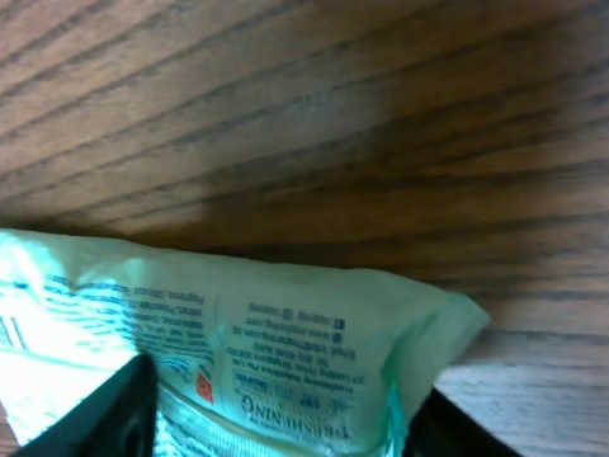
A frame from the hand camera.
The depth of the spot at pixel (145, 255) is 0.091 meters.
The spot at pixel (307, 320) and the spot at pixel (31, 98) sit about 0.080 meters from each other.
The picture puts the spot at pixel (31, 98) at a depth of 0.090 meters.
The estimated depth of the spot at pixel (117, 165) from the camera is 0.093 meters.
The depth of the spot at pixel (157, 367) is 0.089 meters.
